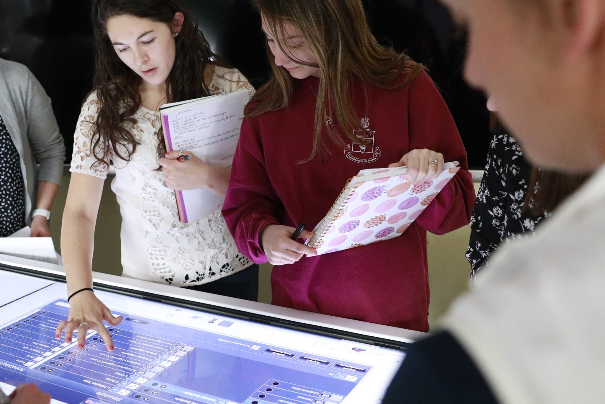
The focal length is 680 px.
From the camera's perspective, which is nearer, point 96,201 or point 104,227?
point 96,201

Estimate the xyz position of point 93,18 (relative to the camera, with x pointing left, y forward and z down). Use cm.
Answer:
(49, 159, -43)

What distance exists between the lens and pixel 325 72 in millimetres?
1379

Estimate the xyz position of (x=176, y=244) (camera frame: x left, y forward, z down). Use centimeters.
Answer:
(31, 164, 10)

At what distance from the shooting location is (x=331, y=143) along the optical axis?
146 cm

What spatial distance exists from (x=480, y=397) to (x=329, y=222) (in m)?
0.88

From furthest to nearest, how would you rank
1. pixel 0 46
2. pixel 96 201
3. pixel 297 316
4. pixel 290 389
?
pixel 0 46 > pixel 96 201 > pixel 297 316 > pixel 290 389

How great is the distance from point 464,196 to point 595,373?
1211mm

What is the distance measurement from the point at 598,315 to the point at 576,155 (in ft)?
0.45

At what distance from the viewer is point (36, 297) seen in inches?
57.1

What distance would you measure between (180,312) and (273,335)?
23cm

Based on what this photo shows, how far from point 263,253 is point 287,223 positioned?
0.13 metres

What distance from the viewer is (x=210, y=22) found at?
2.60 meters

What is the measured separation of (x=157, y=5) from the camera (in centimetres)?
154

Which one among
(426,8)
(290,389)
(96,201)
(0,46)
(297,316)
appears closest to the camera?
(290,389)

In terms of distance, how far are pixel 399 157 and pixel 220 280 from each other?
565 millimetres

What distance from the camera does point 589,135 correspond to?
1.32ft

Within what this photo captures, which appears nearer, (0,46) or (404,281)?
(404,281)

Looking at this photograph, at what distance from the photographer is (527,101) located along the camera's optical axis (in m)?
0.42

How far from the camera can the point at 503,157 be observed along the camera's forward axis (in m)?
1.33

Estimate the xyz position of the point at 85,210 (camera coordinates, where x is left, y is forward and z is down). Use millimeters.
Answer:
(487, 1502, 20)

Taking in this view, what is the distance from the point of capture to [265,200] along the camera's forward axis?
152 centimetres

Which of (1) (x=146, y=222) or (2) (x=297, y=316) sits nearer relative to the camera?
(2) (x=297, y=316)
